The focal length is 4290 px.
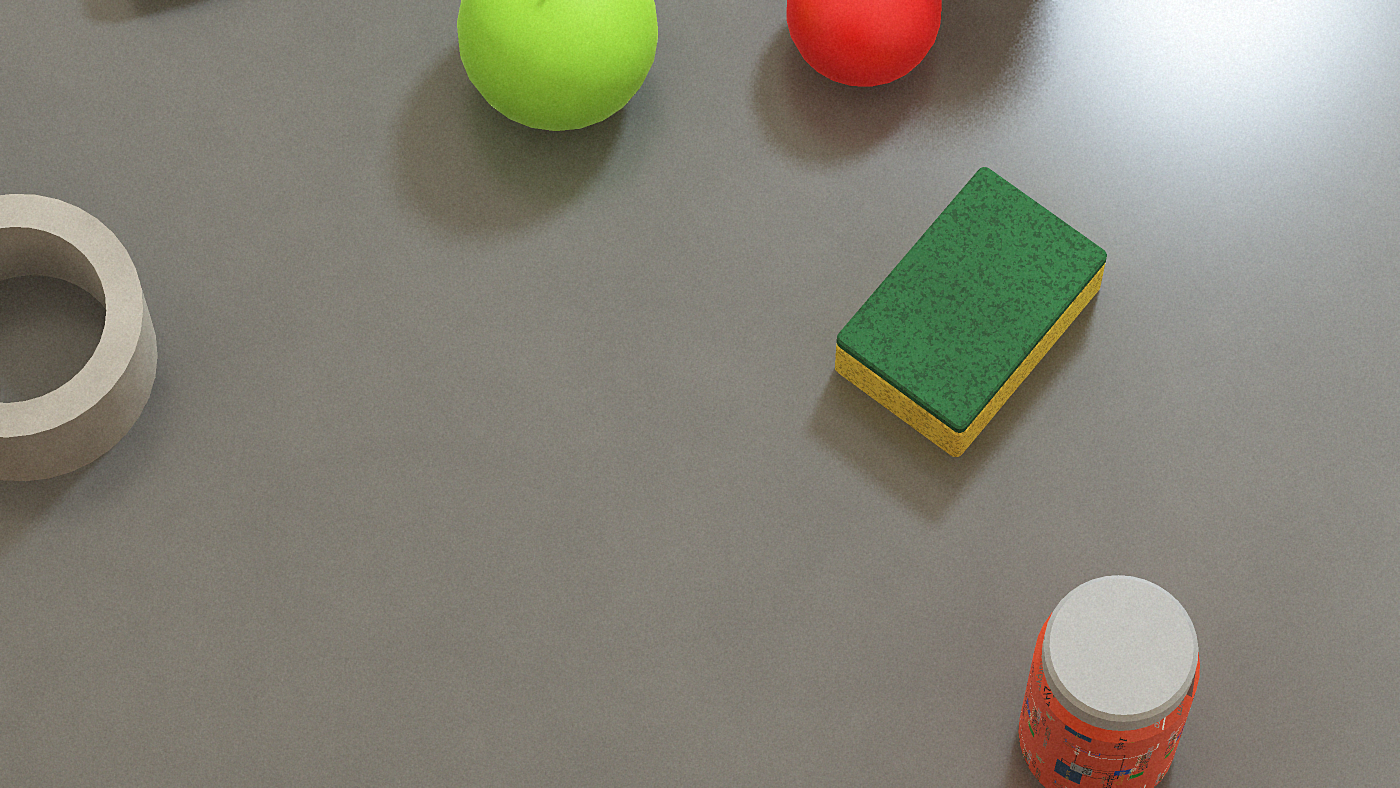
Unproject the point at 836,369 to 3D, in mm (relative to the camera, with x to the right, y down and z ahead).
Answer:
(55, -10, 1741)

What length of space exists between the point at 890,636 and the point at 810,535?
2.08 inches

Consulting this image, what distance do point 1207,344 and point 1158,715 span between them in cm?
22.3

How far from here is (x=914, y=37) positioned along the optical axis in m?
1.753

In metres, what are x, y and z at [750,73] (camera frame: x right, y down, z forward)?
(0.021, -0.134, 1.795)

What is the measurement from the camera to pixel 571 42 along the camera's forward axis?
172.2 centimetres

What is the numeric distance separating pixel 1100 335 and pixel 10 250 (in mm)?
444

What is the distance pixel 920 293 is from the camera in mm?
1721

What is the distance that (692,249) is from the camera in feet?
5.791

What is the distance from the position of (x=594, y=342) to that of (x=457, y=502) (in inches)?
3.48

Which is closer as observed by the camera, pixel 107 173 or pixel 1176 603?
pixel 1176 603

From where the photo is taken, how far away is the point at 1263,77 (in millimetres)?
1794

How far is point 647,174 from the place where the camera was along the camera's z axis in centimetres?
177.8

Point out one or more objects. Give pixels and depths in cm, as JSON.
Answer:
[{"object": "jar", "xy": [1109, 686], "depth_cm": 157.8}]

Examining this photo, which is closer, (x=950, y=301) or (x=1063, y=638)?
(x=1063, y=638)

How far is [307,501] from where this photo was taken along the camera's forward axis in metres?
1.724

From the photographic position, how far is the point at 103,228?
5.632 ft

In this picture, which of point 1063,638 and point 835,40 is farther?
point 835,40
